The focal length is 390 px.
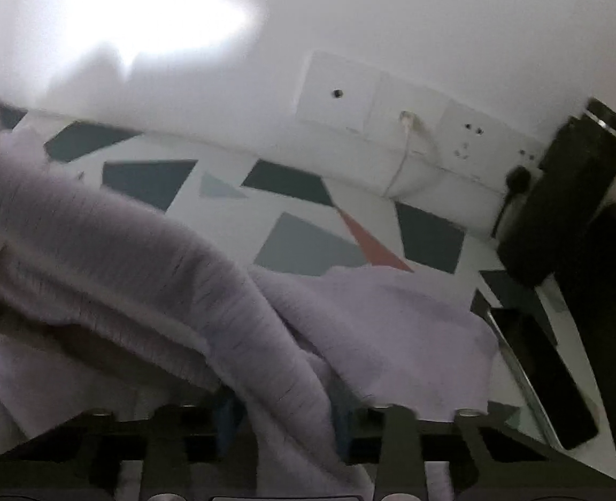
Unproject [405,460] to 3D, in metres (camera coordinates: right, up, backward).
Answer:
(0.019, -0.039, -0.066)

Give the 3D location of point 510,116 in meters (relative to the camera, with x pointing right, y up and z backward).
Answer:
(0.249, 0.169, -0.425)

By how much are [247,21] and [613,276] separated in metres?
0.54

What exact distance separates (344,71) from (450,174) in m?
0.18

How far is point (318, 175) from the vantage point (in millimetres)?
502

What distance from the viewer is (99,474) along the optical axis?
0.06m

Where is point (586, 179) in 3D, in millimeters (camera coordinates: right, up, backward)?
(318, 89, -369)

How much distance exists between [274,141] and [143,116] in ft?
0.57

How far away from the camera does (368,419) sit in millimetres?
88

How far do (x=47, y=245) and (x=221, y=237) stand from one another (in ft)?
0.83

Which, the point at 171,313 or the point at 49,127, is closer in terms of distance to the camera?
the point at 171,313

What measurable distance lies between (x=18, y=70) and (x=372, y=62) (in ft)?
1.58

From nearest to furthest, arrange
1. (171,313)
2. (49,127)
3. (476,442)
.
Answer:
(476,442)
(171,313)
(49,127)

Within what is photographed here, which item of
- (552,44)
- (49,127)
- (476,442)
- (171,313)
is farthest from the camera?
(49,127)

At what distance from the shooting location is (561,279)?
49.4 centimetres

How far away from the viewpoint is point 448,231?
49.4 centimetres

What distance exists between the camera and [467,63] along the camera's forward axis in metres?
0.40

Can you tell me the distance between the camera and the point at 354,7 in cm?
37.7

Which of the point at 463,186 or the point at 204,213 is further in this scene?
the point at 463,186

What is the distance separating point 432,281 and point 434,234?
99 mm

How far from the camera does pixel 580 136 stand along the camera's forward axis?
363mm

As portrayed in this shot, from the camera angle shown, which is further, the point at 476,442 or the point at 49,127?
the point at 49,127

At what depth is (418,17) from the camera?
37.5cm
